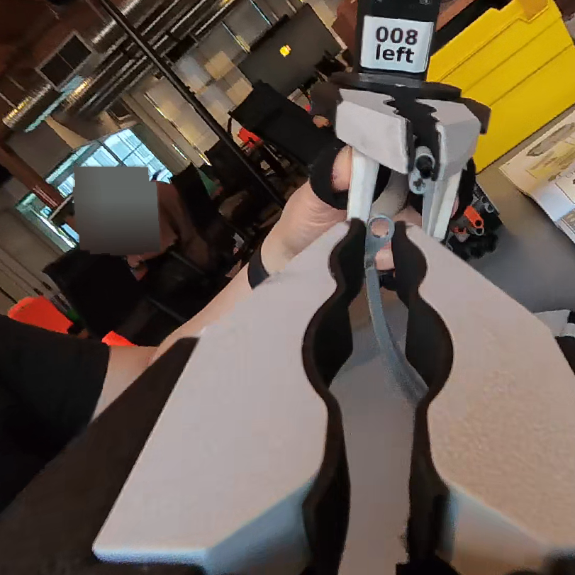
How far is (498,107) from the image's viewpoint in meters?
0.520

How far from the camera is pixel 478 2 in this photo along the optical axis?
65.34 inches

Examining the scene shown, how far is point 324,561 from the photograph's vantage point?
0.277 meters

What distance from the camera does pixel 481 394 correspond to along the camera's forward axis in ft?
0.264

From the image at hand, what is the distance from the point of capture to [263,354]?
0.094m

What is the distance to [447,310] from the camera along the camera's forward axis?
3.88 inches

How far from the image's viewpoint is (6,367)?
1.505ft

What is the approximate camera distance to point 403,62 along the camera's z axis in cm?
32.4

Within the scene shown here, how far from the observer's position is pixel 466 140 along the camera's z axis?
21.7 cm
